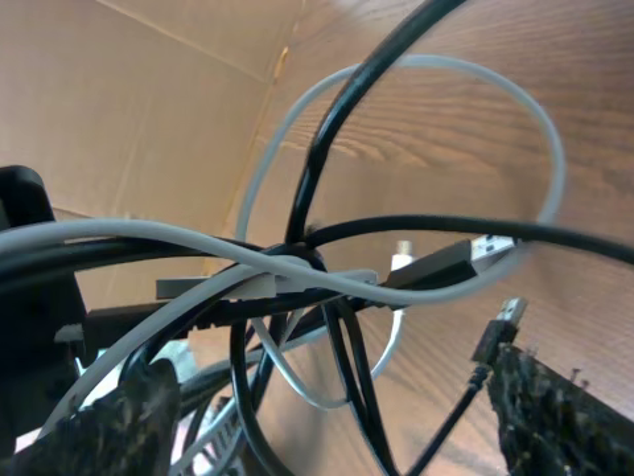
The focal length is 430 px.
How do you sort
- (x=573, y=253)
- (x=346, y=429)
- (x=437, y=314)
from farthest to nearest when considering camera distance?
1. (x=346, y=429)
2. (x=437, y=314)
3. (x=573, y=253)

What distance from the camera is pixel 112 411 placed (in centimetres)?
6.9

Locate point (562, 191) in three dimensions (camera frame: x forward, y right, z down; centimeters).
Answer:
(27.5, 16.0, -3.1)

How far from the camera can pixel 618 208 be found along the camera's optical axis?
243 mm

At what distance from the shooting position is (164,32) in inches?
30.37

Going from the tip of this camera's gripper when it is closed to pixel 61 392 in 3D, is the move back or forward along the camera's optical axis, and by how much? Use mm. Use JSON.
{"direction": "forward", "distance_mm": 30}

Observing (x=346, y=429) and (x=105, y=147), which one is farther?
(x=105, y=147)

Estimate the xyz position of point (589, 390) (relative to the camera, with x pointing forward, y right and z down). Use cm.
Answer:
(23.1, 14.9, 8.4)

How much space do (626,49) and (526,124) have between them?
73 mm

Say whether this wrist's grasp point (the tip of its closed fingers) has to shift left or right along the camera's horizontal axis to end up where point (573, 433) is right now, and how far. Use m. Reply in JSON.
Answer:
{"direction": "right", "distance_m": 0.038}

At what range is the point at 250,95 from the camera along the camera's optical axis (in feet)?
2.832

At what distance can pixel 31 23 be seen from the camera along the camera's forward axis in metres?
0.694

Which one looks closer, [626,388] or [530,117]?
[626,388]

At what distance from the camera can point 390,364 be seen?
0.372 meters

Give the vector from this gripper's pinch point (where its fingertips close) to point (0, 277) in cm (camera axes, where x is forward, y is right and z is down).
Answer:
(0.7, -7.6, -2.5)

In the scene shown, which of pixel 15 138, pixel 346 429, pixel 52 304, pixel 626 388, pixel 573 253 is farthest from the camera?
pixel 15 138

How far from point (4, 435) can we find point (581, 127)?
328 millimetres

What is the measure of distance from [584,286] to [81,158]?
2.617 feet

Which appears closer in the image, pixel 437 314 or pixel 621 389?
pixel 621 389

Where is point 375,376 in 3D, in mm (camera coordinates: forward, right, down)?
(377, 52, 122)

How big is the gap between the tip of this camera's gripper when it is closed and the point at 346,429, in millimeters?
336

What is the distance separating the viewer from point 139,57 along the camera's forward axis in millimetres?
766

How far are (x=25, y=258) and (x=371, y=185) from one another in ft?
1.298

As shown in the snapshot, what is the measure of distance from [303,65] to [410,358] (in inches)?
23.66

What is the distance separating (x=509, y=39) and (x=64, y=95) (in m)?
0.712

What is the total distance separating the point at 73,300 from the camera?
125mm

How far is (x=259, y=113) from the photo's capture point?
0.879 m
